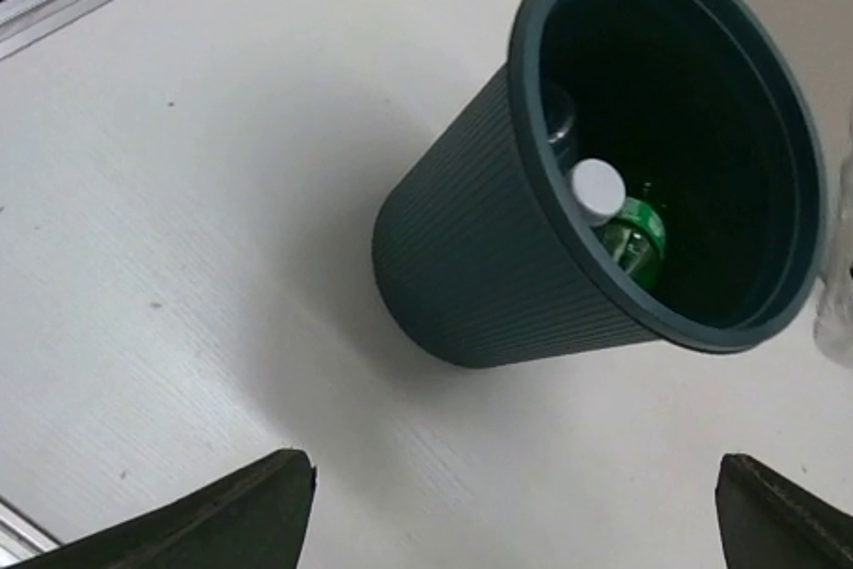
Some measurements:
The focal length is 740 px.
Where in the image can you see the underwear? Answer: Underwear not found
Give the pixel coordinates of a white cap. Answer: (598, 183)
